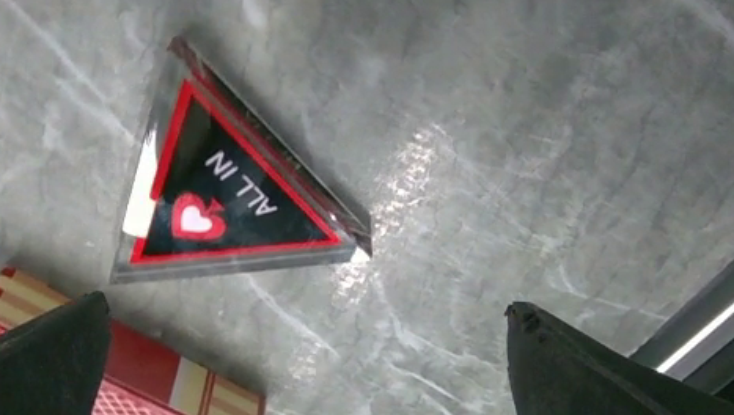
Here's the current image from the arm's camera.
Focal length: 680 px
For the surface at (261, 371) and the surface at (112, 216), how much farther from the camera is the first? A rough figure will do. 3 cm
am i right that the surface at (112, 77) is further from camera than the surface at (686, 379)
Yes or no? No
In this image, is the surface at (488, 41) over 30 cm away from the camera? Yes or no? No
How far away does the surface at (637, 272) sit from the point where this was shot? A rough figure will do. 19 cm
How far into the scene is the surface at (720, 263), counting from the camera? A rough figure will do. 19 cm
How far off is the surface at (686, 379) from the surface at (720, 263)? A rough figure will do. 4 cm
